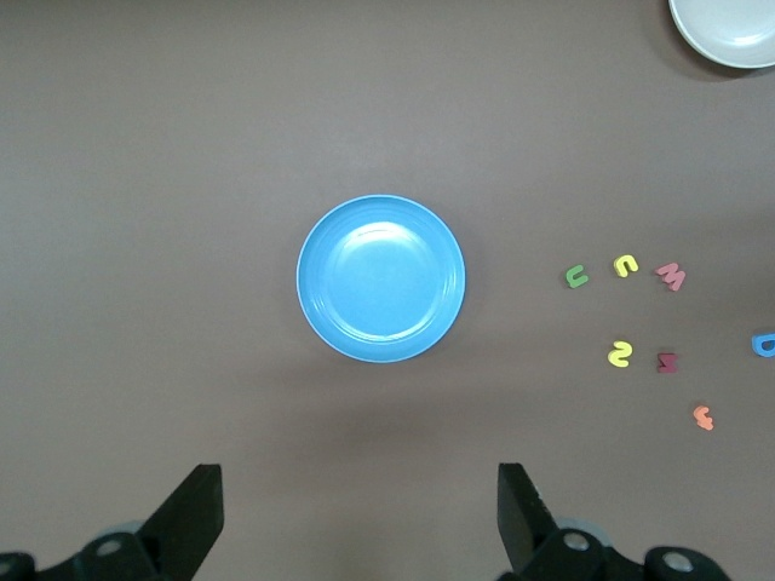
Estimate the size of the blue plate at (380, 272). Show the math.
Actual size ≈ 19.8 cm
Opposite edges: (380, 195), (380, 362)
Apparent size = 362 − 195 = 167 px
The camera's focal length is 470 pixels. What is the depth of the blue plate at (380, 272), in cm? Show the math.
Distance = focal length × actual size ÷ apparent size = 470 × 19.8 ÷ 167 = 55.7 cm
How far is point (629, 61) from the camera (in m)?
0.548
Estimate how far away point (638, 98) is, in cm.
55.3
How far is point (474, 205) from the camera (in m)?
0.565
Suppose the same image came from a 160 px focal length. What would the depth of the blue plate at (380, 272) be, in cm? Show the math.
Distance = focal length × actual size ÷ apparent size = 160 × 19.8 ÷ 167 = 19.0 cm
